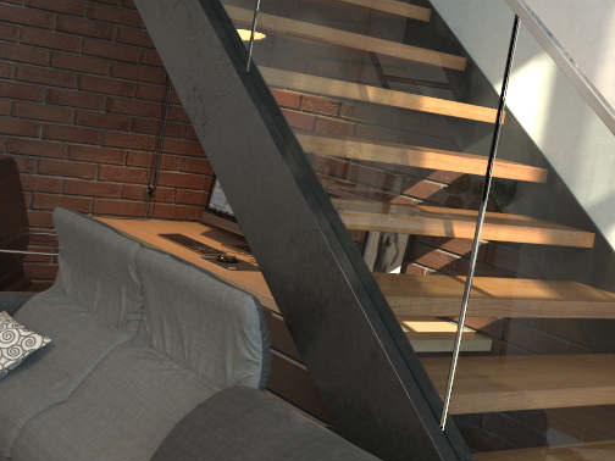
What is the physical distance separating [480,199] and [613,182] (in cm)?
36

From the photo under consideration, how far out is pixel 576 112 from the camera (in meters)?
2.16

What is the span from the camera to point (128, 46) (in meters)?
5.21

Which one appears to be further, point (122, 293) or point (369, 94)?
point (122, 293)

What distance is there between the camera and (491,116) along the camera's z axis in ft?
7.72

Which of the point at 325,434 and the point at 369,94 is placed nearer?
the point at 325,434

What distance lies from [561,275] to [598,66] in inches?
63.2

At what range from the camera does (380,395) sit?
8.31 feet

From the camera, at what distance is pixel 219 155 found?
3.18 m

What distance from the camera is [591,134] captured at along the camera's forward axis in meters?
2.13

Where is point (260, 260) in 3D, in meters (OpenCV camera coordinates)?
(-0.13, 0.08, 2.97)

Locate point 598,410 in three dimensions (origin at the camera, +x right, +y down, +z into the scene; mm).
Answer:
(563, 348, 2075)

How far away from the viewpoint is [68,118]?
16.8 feet

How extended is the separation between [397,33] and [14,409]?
62.6 inches

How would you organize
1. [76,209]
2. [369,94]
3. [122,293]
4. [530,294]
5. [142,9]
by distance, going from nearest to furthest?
[530,294]
[369,94]
[122,293]
[142,9]
[76,209]

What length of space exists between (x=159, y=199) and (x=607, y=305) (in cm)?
366

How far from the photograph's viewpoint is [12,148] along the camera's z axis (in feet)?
16.4

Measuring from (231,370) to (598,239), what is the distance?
1.13 metres

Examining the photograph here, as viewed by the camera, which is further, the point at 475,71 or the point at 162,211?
the point at 162,211

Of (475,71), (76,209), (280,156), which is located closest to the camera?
(475,71)

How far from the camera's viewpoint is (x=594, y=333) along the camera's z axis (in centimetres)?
209

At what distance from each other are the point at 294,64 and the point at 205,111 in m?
0.41

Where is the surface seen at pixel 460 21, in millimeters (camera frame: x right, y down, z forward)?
(350, -478, 2449)
